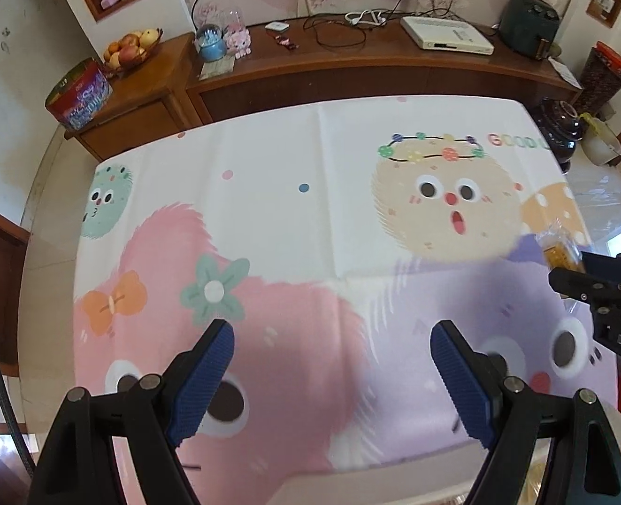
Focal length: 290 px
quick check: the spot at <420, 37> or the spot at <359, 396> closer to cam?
Going with the spot at <359, 396>.
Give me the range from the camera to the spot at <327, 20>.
I'd say 0.902 metres.
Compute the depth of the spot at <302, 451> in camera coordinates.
About 0.206 metres from the camera.
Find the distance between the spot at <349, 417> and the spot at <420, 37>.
Close to 1.121 metres.
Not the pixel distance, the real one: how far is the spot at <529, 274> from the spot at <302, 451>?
Approximately 0.276 metres.
